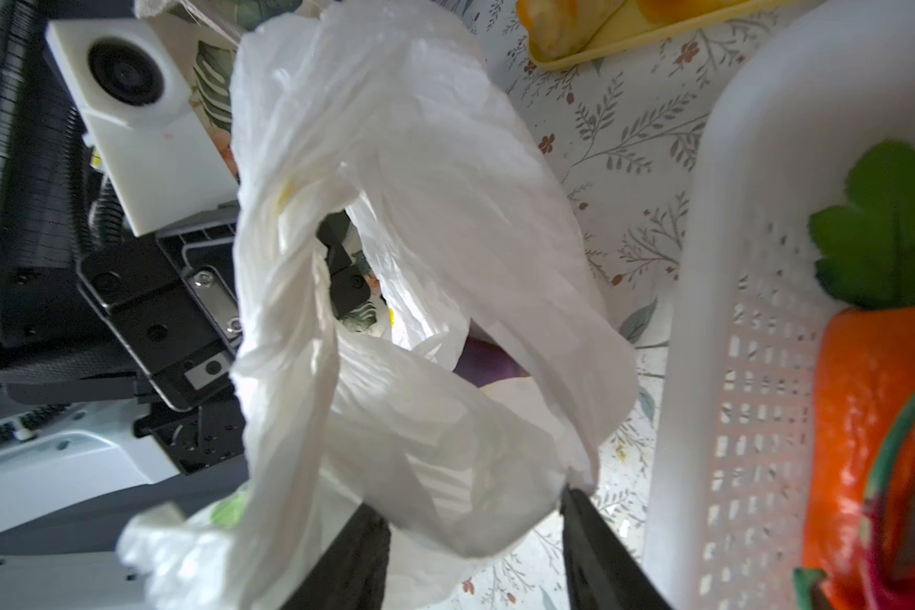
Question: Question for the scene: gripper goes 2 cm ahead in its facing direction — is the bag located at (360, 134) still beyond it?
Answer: yes

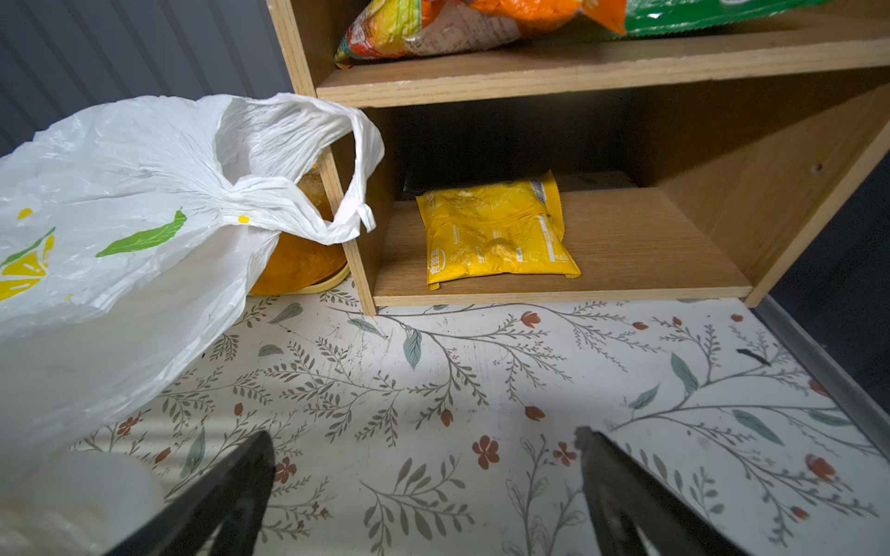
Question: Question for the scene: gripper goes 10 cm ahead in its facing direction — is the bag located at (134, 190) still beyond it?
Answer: yes

